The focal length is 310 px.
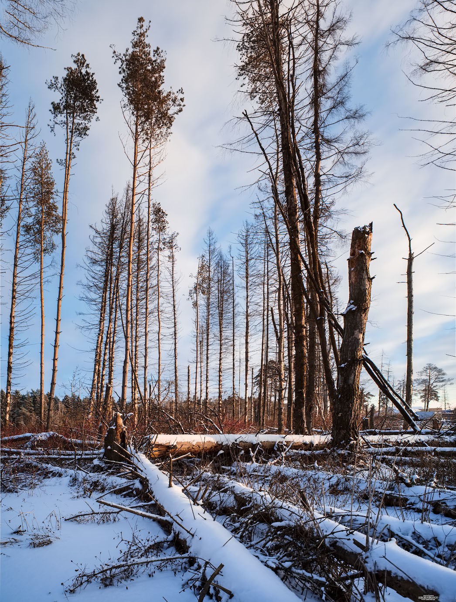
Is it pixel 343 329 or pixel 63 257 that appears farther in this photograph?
pixel 63 257

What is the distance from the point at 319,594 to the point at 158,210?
2055 cm

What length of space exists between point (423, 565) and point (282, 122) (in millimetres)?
5864

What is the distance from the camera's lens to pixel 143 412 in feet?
22.1

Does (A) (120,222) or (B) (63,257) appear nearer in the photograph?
(B) (63,257)

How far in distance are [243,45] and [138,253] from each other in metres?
13.6

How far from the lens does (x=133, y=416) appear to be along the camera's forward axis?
6.34 m

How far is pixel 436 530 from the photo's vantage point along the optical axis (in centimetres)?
186

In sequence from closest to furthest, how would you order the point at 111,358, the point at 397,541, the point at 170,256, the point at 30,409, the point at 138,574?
the point at 397,541 → the point at 138,574 → the point at 111,358 → the point at 170,256 → the point at 30,409

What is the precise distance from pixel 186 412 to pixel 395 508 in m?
5.00

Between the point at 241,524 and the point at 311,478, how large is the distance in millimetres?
1417

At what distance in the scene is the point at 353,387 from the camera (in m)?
4.35

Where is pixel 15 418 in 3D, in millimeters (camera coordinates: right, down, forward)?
(-16124, 8930, 23766)

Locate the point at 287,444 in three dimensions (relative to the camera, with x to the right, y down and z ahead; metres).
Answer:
(0.99, 2.38, 5.20)

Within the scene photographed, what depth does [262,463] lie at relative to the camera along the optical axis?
4965 mm

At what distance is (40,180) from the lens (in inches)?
569

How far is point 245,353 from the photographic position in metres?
21.6

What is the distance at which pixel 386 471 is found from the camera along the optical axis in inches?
159

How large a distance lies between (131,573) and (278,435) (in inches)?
144

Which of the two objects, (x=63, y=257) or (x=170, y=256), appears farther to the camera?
(x=170, y=256)

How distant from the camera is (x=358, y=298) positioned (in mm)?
4422

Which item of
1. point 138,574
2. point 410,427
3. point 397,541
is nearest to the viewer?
point 397,541

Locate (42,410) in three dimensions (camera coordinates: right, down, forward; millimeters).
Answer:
(-8138, 4820, 13742)
